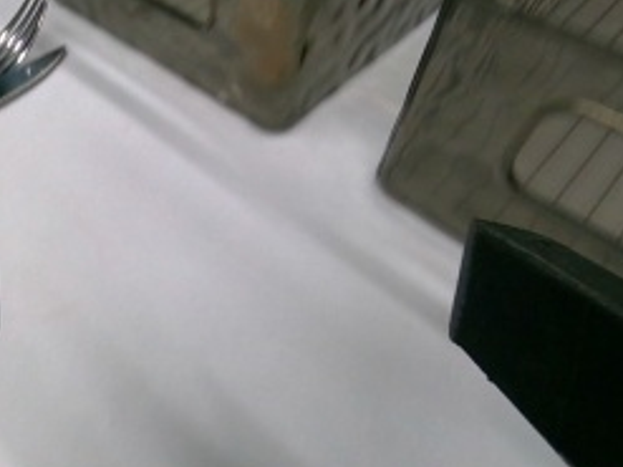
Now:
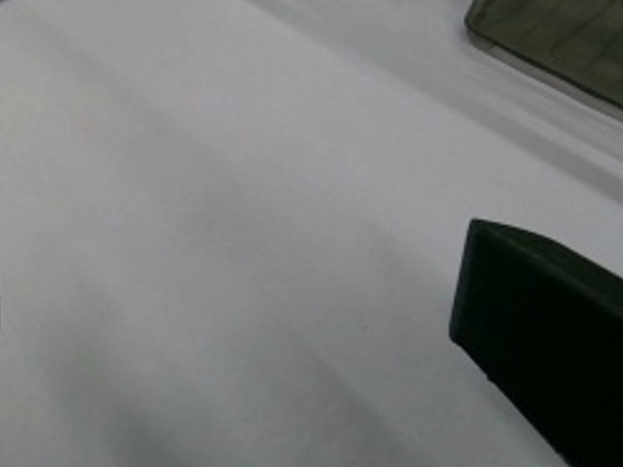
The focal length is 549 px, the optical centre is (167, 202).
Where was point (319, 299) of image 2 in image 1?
out of view
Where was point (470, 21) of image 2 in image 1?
[381, 173]
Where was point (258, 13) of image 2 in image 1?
[177, 159]
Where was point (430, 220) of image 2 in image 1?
[333, 410]
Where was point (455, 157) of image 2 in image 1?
[362, 332]
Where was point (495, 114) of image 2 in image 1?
[404, 279]
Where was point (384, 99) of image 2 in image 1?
[296, 262]
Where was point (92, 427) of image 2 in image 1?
out of view
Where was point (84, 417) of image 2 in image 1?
out of view
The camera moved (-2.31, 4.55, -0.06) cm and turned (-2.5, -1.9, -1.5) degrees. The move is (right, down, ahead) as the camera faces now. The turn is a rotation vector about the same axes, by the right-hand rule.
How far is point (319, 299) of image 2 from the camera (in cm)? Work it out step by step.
Same point in image 1: out of view, so can't triangulate
Depth by eye ≈ 13.6 cm
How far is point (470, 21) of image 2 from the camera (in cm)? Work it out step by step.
Same point in image 1: (381, 173)
Lens distortion: small
Corrected for the turn = (381, 173) rotated by (2.5, 1.9, 1.5) degrees = (404, 154)
Parallax in y = 154 − 21 = 133 px
Pixels from centre = 154 − 202 = -48 px
Depth = (focal length × move down − pixels from centre × move ahead) / parallax = (549 × 4.55 − (-48) × (-0.06)) / 133 = (2497.95 − 2.88) / 133 = 2495.07 / 133 = 18.8 cm
